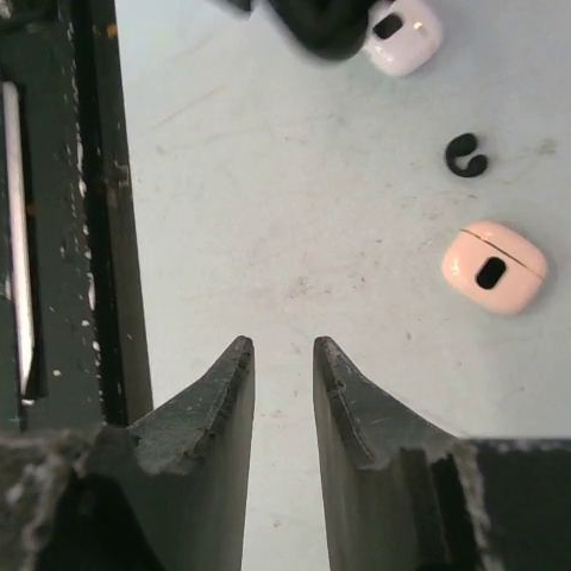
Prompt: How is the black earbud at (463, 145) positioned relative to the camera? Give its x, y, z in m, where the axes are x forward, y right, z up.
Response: (0.306, 0.107, 0.084)

